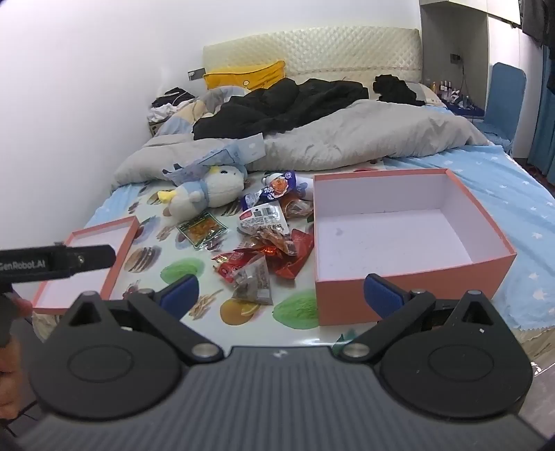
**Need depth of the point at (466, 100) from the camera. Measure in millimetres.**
It's about 1543 mm away.

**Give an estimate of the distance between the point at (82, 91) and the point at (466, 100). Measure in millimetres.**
About 2754 mm, straight-line.

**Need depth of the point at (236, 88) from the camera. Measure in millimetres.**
Approximately 1548 mm.

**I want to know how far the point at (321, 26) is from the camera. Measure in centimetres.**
The camera is 163.2 cm from the point at (321, 26).

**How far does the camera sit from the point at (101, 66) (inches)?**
I'd estimate 46.9 in.

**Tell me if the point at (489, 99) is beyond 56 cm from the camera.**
yes

